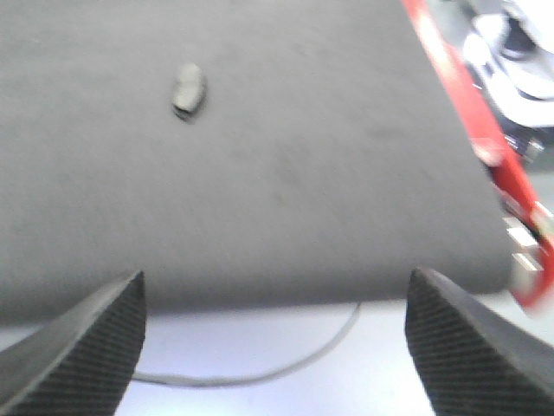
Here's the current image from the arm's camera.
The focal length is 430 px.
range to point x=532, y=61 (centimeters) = 132.5
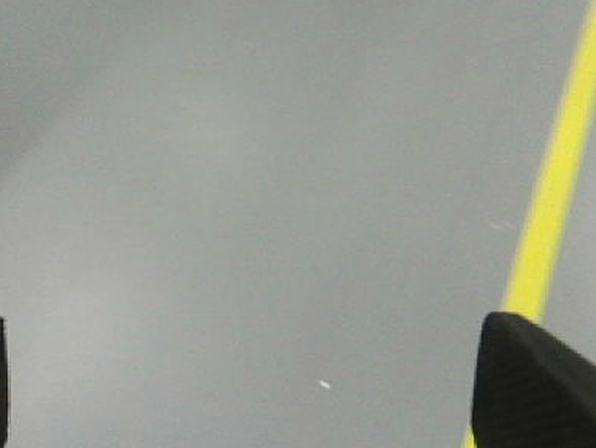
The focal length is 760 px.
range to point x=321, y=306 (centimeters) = 131.0
